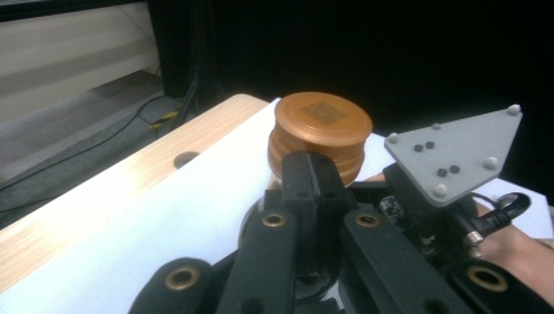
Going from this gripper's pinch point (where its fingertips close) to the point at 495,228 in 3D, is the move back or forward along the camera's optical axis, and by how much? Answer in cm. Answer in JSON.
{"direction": "forward", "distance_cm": 2.6}

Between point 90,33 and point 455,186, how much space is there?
5.336 feet

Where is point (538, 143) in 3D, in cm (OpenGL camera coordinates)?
(67.2, 3.6, -72.2)

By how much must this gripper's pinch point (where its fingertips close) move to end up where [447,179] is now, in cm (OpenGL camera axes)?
(7.6, -0.4, -2.9)

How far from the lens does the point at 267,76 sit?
3.806 feet

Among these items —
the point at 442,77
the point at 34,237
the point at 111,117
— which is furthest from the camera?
the point at 111,117

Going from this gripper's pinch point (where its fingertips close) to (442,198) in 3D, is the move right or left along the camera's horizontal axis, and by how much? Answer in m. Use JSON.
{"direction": "right", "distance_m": 0.069}

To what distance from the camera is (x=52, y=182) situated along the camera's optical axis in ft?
4.02

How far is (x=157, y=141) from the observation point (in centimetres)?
49.9

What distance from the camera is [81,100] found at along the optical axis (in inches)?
67.94

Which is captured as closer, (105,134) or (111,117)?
(105,134)

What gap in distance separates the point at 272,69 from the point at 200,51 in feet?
1.29

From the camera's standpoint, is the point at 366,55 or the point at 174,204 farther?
the point at 366,55

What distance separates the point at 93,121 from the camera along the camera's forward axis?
62.23 inches

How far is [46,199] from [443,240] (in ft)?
4.75

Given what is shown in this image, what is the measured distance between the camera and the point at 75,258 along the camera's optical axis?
300 mm

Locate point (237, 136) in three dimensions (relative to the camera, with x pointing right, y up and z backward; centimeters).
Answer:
(-7.0, 3.6, -50.0)

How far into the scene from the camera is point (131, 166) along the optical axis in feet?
1.46

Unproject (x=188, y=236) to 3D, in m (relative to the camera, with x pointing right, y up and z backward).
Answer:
(-0.105, -0.094, -0.336)

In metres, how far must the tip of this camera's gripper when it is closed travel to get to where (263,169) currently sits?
0.33

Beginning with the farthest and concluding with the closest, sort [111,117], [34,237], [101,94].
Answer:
[101,94], [111,117], [34,237]

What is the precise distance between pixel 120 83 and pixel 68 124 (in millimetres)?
531

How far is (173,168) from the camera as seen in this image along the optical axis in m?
0.46

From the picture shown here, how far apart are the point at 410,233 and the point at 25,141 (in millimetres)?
1802

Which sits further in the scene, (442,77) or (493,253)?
(442,77)

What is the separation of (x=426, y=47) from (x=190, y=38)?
1.10m

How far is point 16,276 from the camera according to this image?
301mm
